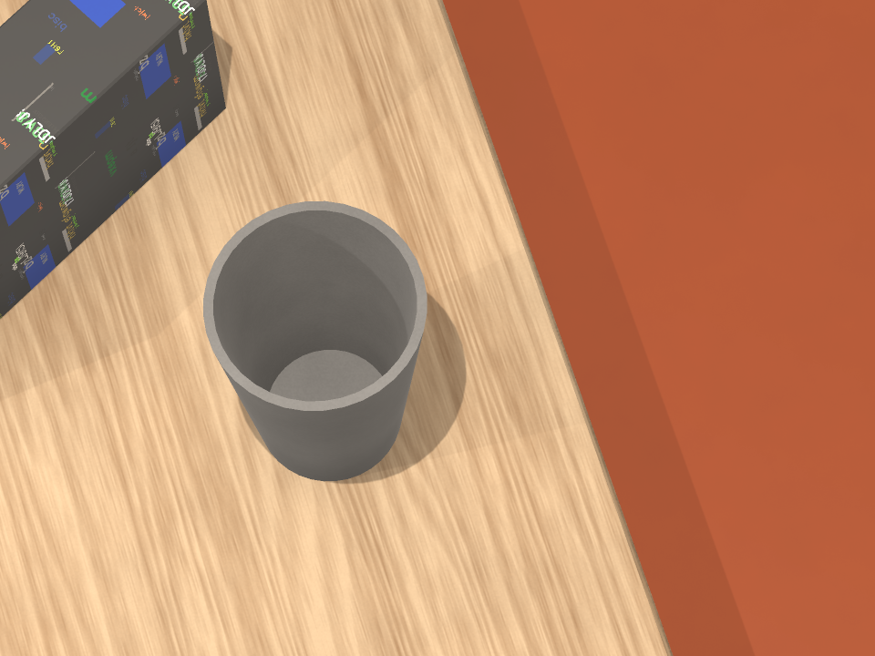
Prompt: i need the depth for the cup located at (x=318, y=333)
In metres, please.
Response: 1.101

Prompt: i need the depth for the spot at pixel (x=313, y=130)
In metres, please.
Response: 1.144

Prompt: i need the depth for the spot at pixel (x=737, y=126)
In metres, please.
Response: 2.145

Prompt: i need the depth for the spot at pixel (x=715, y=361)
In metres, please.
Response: 2.092

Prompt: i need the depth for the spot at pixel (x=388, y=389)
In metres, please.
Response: 1.014

